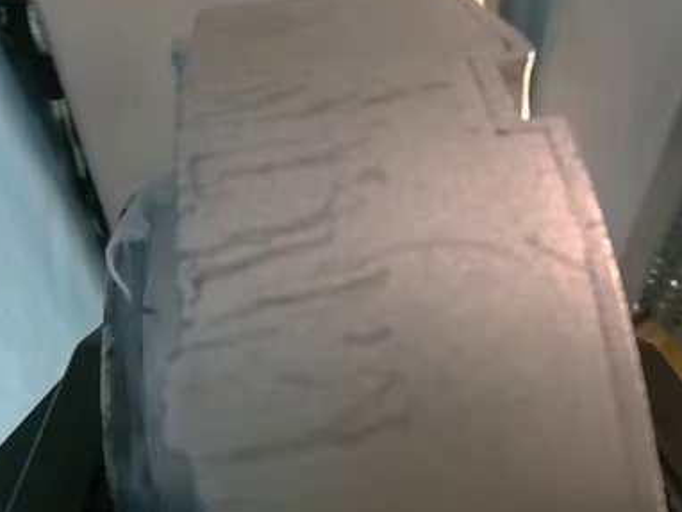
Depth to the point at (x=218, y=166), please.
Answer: The point at (x=218, y=166) is at a depth of 6.6 centimeters.
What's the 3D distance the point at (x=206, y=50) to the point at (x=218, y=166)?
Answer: The straight-line distance between the point at (x=206, y=50) and the point at (x=218, y=166) is 1.9 centimeters.
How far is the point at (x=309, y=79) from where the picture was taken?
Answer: The camera depth at the point at (x=309, y=79) is 7.1 centimeters.
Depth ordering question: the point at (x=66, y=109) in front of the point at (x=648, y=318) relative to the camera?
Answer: yes
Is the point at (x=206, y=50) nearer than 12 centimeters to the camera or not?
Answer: yes
